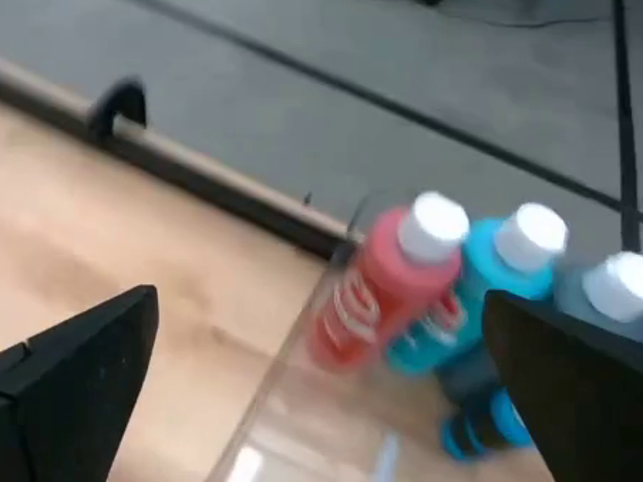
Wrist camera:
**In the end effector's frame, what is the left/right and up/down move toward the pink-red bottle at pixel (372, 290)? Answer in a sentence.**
Move 0.040 m to the right and 0.064 m down.

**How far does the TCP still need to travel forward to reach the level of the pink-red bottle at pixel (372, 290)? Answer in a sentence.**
That'd be 0.126 m.

